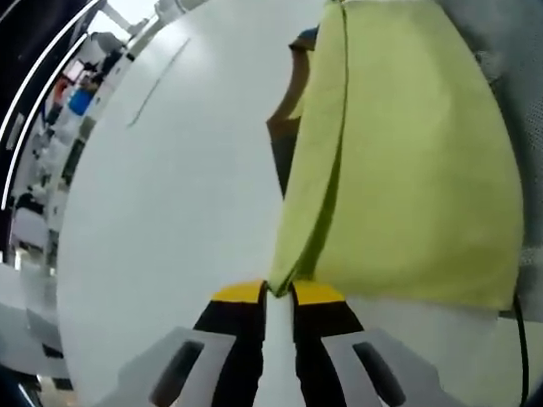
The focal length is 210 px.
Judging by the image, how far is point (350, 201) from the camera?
0.131 metres

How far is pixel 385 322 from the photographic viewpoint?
0.342 ft

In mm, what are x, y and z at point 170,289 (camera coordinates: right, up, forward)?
(-102, -88, 186)

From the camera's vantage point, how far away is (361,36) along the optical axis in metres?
0.163

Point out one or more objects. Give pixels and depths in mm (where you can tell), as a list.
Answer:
- black cable (524, 364)
- yellow-green garment (418, 146): 113 mm
- white table (177, 196): 216 mm

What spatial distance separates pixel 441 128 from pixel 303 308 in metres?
0.142

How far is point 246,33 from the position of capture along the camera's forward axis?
0.276 m

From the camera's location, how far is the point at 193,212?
19.8 centimetres

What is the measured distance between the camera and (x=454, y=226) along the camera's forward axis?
0.090 m

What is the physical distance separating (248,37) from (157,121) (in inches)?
8.13

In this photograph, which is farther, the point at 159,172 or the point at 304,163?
the point at 159,172

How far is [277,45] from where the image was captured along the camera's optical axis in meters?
0.226

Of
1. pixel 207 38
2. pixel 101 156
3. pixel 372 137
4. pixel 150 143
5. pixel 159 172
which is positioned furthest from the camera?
pixel 101 156

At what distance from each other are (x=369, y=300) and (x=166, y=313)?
190mm

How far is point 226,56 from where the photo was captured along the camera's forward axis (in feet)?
0.891

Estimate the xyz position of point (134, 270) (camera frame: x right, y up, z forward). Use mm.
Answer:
(-175, -88, 222)

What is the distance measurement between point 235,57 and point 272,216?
0.828 ft
